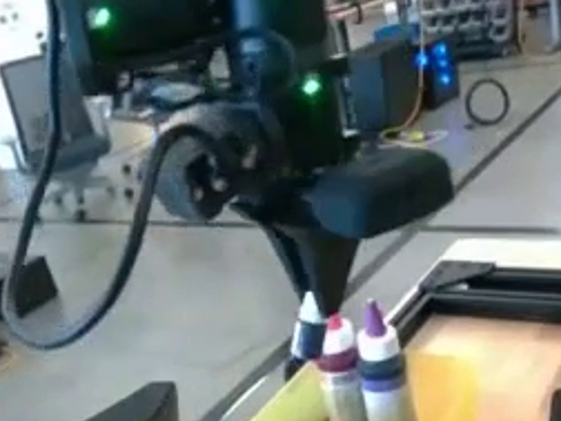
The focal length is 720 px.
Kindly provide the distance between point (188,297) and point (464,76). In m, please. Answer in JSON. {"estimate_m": 3.51}
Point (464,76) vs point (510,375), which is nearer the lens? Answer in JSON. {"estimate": "point (510,375)"}
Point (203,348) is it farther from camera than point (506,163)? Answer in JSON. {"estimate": false}
